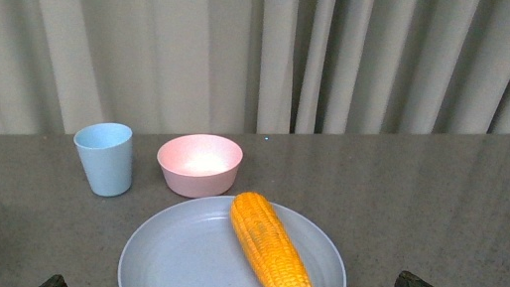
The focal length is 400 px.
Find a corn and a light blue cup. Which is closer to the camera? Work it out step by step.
Corn: at (272, 255), depth ≈ 38.1 cm
Light blue cup: at (111, 163), depth ≈ 51.8 cm
Comparison: 38.1 < 51.8
Closer: corn
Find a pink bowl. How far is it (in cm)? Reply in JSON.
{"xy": [199, 163], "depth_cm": 60.8}
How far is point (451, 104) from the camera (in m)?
0.71
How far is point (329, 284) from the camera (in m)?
0.39
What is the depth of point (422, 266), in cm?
43.5
